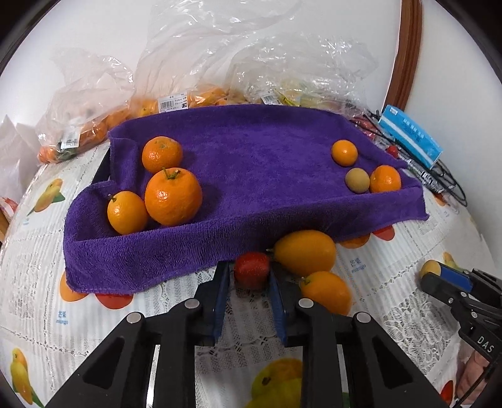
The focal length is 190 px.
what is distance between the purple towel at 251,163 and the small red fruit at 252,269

Approx. 12.8 centimeters

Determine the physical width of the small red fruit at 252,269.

Approx. 2.1 centimeters

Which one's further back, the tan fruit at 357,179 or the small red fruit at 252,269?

The tan fruit

